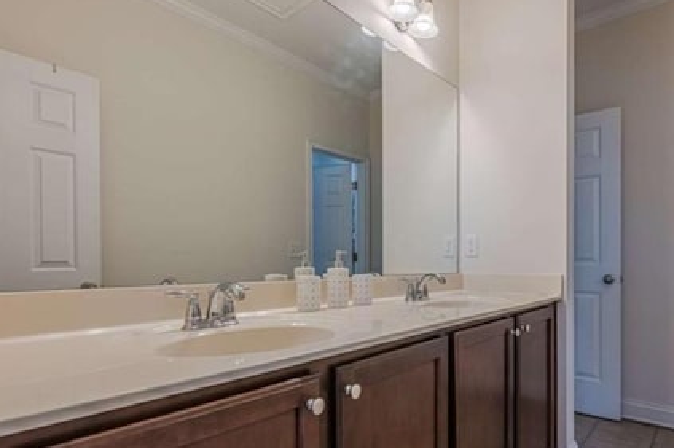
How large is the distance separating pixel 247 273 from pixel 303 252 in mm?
249

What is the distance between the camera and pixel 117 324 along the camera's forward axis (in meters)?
1.15

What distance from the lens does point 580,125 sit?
277cm

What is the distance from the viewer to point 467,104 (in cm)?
241

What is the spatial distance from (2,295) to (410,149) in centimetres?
168

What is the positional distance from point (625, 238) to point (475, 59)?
4.61 feet

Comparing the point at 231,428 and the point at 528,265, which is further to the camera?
the point at 528,265

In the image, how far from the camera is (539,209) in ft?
6.80

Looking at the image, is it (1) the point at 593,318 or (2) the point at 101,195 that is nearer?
(2) the point at 101,195

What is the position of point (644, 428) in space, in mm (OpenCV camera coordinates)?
(1777, 1178, 2383)

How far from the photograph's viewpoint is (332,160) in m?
1.82

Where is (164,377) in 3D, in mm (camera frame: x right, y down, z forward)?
(-249, 226, 662)

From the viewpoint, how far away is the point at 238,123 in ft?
4.99

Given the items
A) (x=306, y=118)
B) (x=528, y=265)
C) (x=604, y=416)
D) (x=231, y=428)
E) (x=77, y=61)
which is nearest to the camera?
(x=231, y=428)

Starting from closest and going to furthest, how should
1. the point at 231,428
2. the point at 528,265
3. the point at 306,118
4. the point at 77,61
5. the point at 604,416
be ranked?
the point at 231,428
the point at 77,61
the point at 306,118
the point at 528,265
the point at 604,416

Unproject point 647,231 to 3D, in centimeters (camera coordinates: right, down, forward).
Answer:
(184, 5, 252)

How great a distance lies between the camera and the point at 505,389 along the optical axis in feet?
4.88

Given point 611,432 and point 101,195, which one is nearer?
point 101,195

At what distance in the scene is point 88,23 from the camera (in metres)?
1.20

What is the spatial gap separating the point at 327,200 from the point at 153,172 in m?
0.68

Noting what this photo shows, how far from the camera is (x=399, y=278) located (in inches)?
80.0

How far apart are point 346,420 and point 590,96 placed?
2767mm

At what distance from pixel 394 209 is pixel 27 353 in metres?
1.51
